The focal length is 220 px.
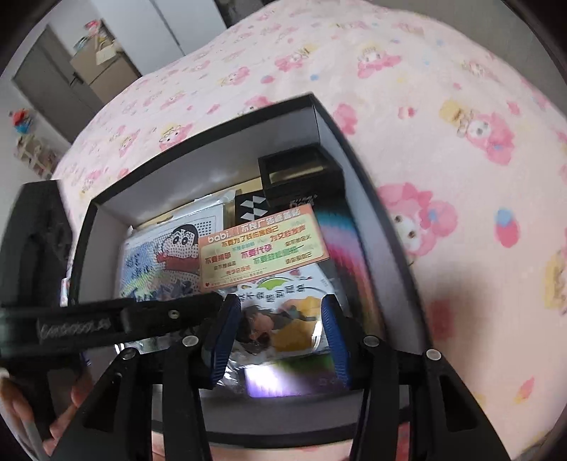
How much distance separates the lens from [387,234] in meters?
0.099

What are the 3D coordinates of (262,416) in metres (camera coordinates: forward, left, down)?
(0.137, 0.016, 0.138)

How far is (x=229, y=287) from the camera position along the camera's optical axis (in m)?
0.165

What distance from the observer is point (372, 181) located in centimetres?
19.0

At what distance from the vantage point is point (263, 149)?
0.197m

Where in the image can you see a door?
(52, 78)

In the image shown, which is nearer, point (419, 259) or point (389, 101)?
point (419, 259)

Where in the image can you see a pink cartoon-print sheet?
(461,142)

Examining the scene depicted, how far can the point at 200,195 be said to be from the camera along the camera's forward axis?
23.7 centimetres

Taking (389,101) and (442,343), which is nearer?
(442,343)

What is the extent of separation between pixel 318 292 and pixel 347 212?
6.7cm

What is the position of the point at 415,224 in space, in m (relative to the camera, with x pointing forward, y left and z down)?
(0.160, -0.113, -0.017)

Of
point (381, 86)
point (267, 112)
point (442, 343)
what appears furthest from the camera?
point (381, 86)

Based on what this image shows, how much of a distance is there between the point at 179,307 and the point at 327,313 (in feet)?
0.256

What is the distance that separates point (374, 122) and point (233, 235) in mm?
200

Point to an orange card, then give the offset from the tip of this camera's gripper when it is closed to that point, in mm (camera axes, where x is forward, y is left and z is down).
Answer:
(262, 245), offset (43, 16, -36)

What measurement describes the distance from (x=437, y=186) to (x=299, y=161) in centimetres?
13.3

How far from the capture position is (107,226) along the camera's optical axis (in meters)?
0.215

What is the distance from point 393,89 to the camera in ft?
0.669

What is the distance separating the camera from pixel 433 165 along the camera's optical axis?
162 millimetres

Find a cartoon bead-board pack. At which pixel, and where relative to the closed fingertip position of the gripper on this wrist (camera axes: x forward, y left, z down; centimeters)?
(167, 255), offset (7.0, 11.6, -2.5)
